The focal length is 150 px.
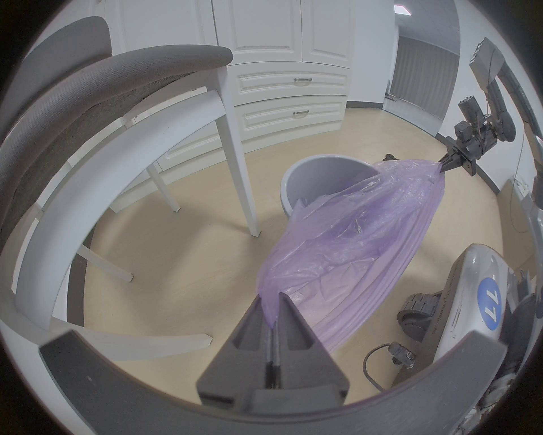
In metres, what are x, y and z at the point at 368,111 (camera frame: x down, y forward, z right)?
(-1.383, 1.407, 1.261)

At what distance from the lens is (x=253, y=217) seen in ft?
1.247

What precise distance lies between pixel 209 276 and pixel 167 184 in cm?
57.9

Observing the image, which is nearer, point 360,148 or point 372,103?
point 360,148

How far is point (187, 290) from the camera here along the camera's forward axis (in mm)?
359

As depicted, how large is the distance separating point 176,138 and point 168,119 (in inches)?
0.83

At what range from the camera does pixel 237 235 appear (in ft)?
1.515

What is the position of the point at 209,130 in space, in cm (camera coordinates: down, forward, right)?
(-40.5, 58.9, -28.6)

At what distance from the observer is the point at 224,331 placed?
29.7cm

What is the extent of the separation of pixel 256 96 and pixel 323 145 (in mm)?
464

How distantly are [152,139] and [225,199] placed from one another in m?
0.475

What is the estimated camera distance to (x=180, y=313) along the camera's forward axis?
0.320m

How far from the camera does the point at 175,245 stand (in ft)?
1.483

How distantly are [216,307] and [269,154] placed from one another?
722 mm

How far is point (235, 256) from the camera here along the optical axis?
1.376 ft

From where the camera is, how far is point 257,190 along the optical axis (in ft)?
1.917

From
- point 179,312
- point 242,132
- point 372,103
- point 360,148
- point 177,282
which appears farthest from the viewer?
point 372,103

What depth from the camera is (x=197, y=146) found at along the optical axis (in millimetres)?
610

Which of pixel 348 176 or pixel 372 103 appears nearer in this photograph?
pixel 348 176

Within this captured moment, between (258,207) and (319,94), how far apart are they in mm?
756

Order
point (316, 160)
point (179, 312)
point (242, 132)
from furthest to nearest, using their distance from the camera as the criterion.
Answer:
point (242, 132), point (179, 312), point (316, 160)

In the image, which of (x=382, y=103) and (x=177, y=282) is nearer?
(x=177, y=282)

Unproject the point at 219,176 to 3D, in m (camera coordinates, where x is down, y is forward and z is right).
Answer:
(-0.197, 0.663, -0.246)
